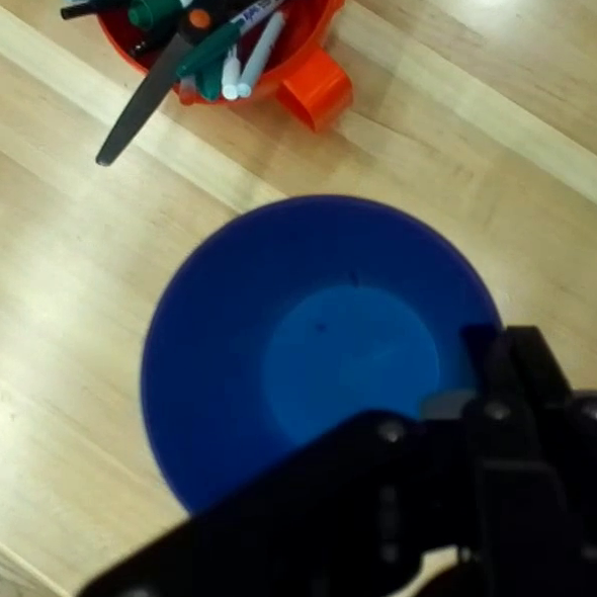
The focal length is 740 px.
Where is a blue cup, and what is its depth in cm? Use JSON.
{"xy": [244, 336], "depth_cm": 19.0}
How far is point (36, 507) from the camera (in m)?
0.46
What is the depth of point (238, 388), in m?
0.19
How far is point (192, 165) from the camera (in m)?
0.48
